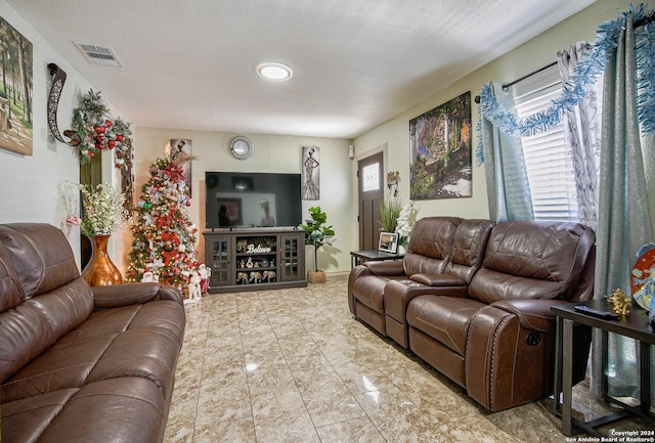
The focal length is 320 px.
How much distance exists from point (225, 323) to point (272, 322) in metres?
0.50

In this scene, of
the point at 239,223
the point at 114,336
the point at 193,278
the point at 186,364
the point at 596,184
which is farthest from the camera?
the point at 239,223

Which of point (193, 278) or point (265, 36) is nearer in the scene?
point (265, 36)

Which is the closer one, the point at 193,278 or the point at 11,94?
the point at 11,94

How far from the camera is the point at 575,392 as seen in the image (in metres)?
2.06

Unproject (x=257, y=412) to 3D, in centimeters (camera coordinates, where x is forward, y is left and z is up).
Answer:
(186, 41, -111)

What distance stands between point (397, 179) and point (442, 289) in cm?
216

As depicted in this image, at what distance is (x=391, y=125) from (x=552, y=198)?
261 cm

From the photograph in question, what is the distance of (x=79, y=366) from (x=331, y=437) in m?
1.21

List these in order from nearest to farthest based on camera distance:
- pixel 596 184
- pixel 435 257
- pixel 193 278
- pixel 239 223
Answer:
pixel 596 184 → pixel 435 257 → pixel 193 278 → pixel 239 223

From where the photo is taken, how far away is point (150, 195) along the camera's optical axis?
161 inches

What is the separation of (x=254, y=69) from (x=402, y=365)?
2890 mm

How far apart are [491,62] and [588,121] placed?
116 cm

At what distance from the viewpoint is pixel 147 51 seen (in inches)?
105

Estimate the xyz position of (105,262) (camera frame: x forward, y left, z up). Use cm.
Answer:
(312, 217, -40)

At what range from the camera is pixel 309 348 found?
2.73 meters

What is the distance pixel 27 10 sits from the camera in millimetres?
2146

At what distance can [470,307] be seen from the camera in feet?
7.06

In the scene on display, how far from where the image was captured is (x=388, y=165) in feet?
15.4

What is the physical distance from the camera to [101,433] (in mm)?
905

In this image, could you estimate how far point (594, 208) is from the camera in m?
2.07

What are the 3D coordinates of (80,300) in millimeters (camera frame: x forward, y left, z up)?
(2002, 1553, -495)

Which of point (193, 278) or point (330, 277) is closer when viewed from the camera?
point (193, 278)
